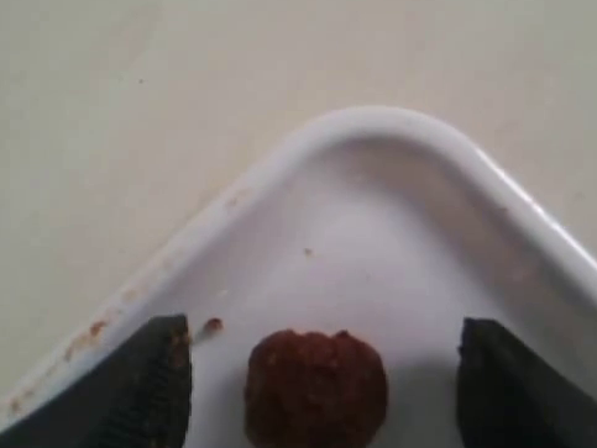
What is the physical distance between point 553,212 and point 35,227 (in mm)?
122

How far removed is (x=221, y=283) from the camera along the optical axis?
14.0cm

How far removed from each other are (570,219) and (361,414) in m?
0.060

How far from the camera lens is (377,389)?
118 millimetres

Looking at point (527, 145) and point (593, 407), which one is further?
point (527, 145)

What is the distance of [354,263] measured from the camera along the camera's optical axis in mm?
135

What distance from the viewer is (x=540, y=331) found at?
0.412ft

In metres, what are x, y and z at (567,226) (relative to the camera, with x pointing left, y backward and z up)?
(-0.057, -0.128, -0.001)

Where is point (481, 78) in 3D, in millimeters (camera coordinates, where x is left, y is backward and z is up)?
(-41, -135, 33)

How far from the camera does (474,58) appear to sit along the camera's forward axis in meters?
0.136

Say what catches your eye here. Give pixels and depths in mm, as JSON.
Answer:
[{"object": "tray", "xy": [387, 124], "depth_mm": 128}]

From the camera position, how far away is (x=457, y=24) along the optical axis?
0.451ft

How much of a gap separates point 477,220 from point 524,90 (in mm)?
32

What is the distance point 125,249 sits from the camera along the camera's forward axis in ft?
0.489

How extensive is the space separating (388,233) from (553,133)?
0.042 m

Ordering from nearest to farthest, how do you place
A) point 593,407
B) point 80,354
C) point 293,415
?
1. point 593,407
2. point 293,415
3. point 80,354

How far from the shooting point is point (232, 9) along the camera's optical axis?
149mm

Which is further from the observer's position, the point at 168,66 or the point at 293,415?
the point at 168,66
